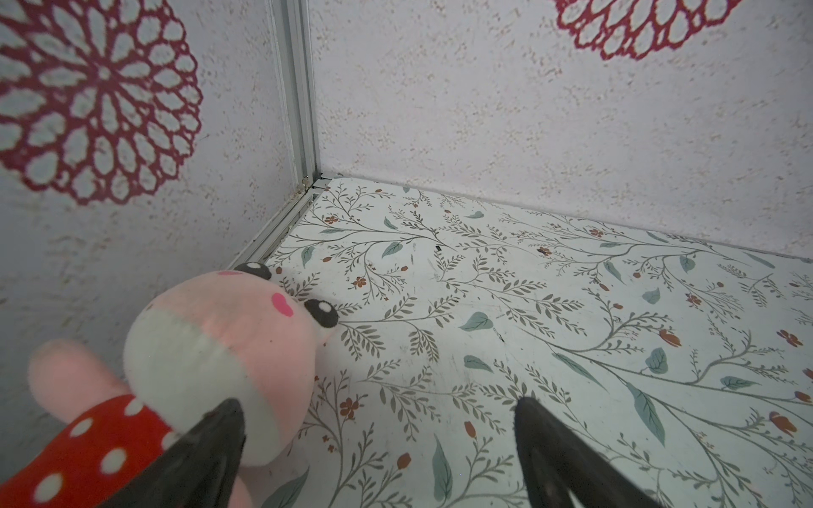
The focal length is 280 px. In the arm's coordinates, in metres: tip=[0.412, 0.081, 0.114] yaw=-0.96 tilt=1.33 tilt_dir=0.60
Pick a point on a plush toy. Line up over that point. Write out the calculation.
Plush toy: at (224, 337)
Where the gripper would land: (376, 499)
Gap right in the picture ≈ -0.078 m
Gap up in the picture ≈ 0.046 m
Picture right, in the arm's axes = (cos(yaw), sin(yaw)) = (cos(-0.96), sin(-0.96)) = (0.574, -0.819)
Picture up, in the arm's axes = (-sin(yaw), cos(yaw)) = (0.819, 0.574)
Move = gap right × picture right + gap up × picture up = -0.078 × (0.574, -0.819) + 0.046 × (0.819, 0.574) = (-0.007, 0.090) m
New position = tip + move = (0.412, 0.081) + (-0.007, 0.090) = (0.405, 0.171) m
Length of the move = √((-0.007)² + 0.090²) = 0.090 m
Lined up before the move (within 0.02 m)? 0.090 ≥ 0.02, so no
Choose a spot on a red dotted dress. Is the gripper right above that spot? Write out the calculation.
Red dotted dress: at (120, 436)
Where the gripper would land: (376, 499)
Gap right in the picture ≈ -0.113 m
Gap up in the picture ≈ 0.008 m
Picture right, in the arm's axes = (cos(yaw), sin(yaw)) = (cos(-0.96), sin(-0.96)) = (0.574, -0.819)
Picture up, in the arm's axes = (-sin(yaw), cos(yaw)) = (0.819, 0.574)
Move = gap right × picture right + gap up × picture up = -0.113 × (0.574, -0.819) + 0.008 × (0.819, 0.574) = (-0.058, 0.097) m
New position = tip + move = (0.412, 0.081) + (-0.058, 0.097) = (0.354, 0.178) m
Length of the move = √((-0.058)² + 0.097²) = 0.113 m
Lined up (within 0.02 m)? 0.113 ≥ 0.02, so no
